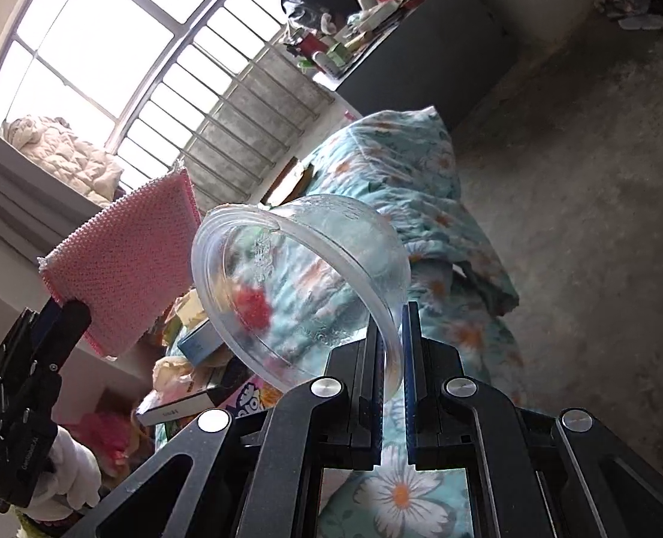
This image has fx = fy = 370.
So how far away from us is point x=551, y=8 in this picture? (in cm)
82.2 centimeters
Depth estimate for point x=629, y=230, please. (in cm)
55.2 centimeters
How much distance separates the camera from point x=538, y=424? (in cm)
6.9 centimeters
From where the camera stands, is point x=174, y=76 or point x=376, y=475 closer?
point x=376, y=475
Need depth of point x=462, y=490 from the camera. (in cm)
18.8 centimeters
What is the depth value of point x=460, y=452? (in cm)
6.8 centimeters
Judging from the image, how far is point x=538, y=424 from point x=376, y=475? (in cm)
19.3 centimeters
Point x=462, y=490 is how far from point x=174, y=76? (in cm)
249.7 centimeters
